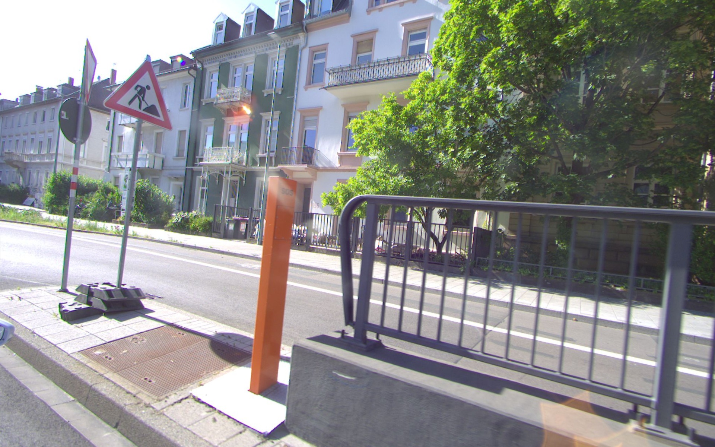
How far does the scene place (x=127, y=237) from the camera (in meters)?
14.5

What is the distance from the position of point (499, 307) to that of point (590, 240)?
319 inches

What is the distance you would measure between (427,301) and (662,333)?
4.08 metres

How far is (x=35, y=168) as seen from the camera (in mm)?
42702

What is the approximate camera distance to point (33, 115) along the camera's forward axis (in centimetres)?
4383

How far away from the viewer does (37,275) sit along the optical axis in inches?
259

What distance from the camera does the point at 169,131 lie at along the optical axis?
478 centimetres

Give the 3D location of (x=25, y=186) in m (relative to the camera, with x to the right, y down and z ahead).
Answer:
(-40.10, -5.47, 44.12)

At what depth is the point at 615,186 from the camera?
35.4 ft

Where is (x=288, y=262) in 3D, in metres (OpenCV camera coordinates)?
(-0.54, 0.21, 2.82)

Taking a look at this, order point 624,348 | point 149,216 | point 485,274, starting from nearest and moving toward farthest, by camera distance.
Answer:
point 624,348 < point 485,274 < point 149,216

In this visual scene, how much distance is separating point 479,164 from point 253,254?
8305mm

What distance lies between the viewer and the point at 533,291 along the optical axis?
9.45 m

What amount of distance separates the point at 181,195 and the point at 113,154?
28.0ft

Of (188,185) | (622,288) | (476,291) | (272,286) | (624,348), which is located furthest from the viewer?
(188,185)

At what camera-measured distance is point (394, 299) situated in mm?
7475

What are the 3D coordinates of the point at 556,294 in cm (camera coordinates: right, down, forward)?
(503, 150, 937)

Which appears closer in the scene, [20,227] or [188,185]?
[20,227]

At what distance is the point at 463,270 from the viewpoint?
457 inches

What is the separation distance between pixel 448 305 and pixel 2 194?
57056mm

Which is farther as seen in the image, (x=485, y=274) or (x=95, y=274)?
(x=485, y=274)

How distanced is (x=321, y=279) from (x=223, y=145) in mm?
19271

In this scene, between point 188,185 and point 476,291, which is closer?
point 476,291
